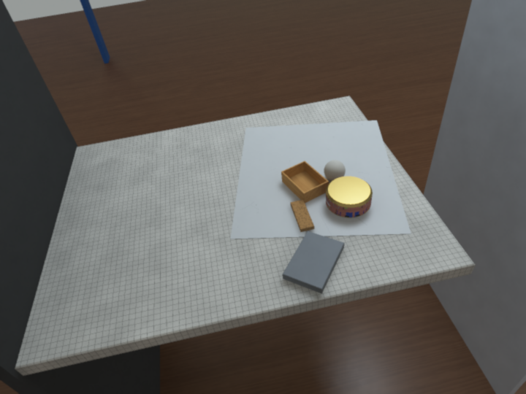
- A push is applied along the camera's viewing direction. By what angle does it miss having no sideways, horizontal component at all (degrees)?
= 47
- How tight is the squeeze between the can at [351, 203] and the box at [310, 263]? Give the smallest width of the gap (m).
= 0.06
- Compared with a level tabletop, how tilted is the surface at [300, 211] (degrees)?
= 0
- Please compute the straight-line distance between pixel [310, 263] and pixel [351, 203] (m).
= 0.14
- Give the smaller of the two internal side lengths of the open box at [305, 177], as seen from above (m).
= 0.05
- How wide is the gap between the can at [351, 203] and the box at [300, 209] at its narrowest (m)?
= 0.04
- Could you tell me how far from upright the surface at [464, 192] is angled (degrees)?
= 0
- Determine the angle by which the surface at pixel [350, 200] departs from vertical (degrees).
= 89
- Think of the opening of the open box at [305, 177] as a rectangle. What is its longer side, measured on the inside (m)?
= 0.08
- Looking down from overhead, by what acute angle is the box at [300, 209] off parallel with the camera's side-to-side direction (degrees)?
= 78
